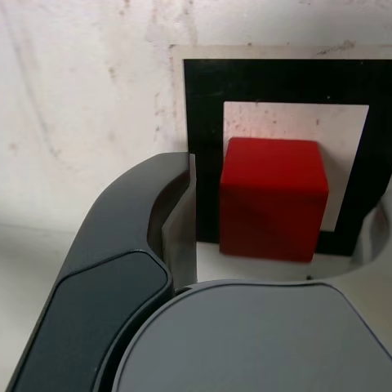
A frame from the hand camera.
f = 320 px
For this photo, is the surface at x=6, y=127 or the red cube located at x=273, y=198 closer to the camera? The red cube located at x=273, y=198.
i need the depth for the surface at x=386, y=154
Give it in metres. 0.15 m.
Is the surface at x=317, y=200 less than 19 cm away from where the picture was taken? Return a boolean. True
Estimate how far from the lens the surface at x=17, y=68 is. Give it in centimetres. 15 cm.
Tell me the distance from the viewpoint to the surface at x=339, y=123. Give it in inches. 6 in.
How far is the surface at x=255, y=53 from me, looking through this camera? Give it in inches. 5 in.
